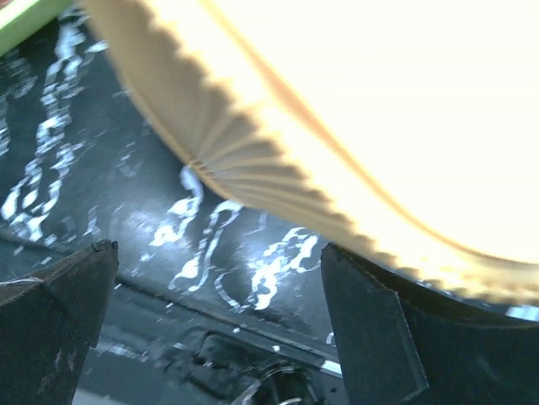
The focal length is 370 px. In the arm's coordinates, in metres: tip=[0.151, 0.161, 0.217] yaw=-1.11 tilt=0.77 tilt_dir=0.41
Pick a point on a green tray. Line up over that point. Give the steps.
Green tray: at (25, 16)
Where the gripper would land: (213, 202)
Error right in the image ≈ -0.134 m
Error up in the image ≈ 0.142 m
Image right, in the arm's axes = (cos(yaw), sin(yaw)) = (cos(-1.11), sin(-1.11)) = (0.445, -0.896)
Image up, in the arm's axes = (-sin(yaw), cos(yaw)) = (0.896, 0.445)
Move = error right * image right + error up * image up = -0.134 * (0.445, -0.896) + 0.142 * (0.896, 0.445) = (0.068, 0.183) m
Goal = tip + move = (0.151, 0.161) + (0.068, 0.183) = (0.219, 0.344) m
Length of the move = sqrt(0.068^2 + 0.183^2) = 0.195 m
Lined up to begin with (within 0.02 m)? 0.195 >= 0.02, so no
